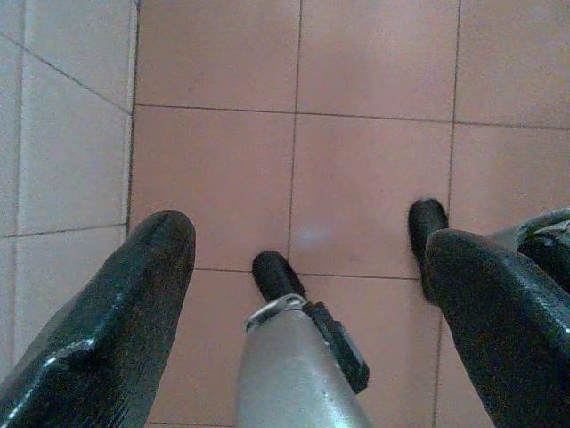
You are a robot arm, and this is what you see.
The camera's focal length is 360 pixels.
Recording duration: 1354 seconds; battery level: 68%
**Question:** I'd like the distance from the camera to the point at (438, 404). Answer in inches. Roughly is fine. Tell me briefly.
**Answer:** 28 in or so.

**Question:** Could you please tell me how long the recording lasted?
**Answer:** 1354 seconds

**Question:** Range to the terracotta floor at (356, 178)? Answer in inches. Roughly is fine. Tell me briefly.
**Answer:** The camera is 27 in from the terracotta floor at (356, 178).

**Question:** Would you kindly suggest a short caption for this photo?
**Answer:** Black gripper fingers above a reddish floor

**Question:** Hey, which is nearer the camera, the point at (43, 184) or the point at (264, 53)? Tell me briefly.
**Answer:** Looks like the point at (43, 184).

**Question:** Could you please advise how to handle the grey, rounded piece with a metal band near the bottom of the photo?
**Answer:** Hold it gently by its smooth grey body, keeping clear of the band and the black part beside it.

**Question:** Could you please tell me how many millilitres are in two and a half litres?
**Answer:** 2500 millilitres

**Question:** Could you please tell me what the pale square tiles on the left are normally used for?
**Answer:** They are normally used to cover a surface so that it is durable and easy to clean.

